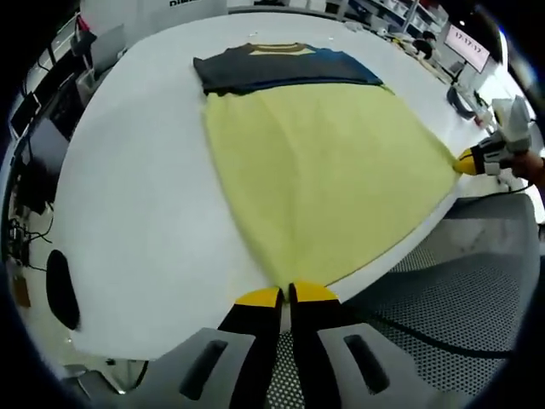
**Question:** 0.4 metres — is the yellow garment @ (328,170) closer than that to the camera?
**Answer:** yes

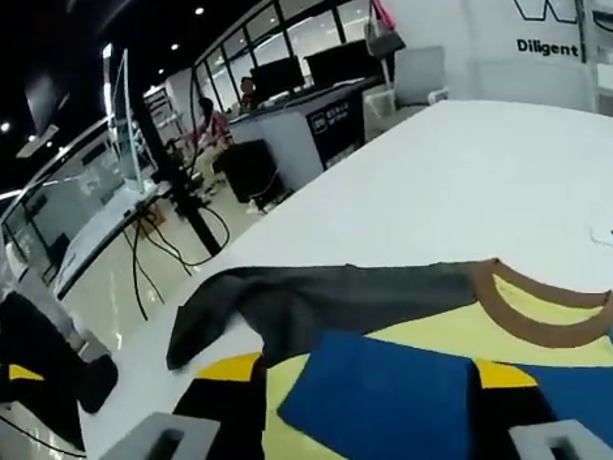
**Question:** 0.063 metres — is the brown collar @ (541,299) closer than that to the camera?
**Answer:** no

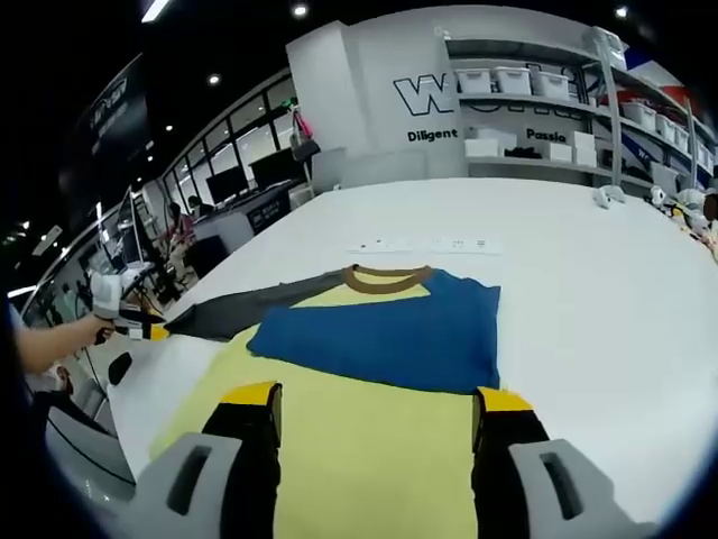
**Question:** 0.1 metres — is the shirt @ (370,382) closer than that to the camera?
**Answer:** no

